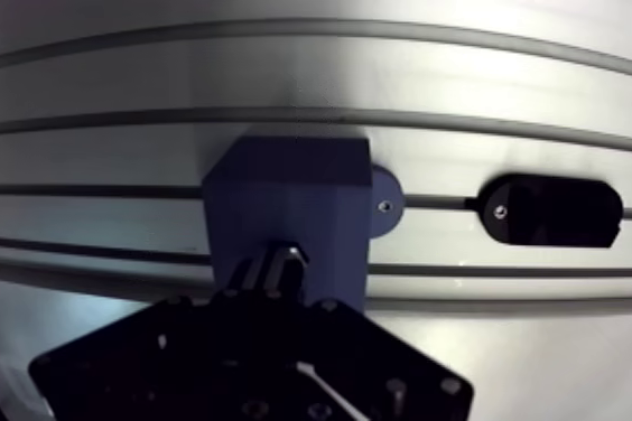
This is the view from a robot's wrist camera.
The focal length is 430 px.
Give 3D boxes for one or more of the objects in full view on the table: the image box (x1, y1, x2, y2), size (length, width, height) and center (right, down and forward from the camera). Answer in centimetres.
black plastic part: [466, 174, 623, 247], [10.1, 4.1, 3.0], [14.1, 0.1, 23.2] cm

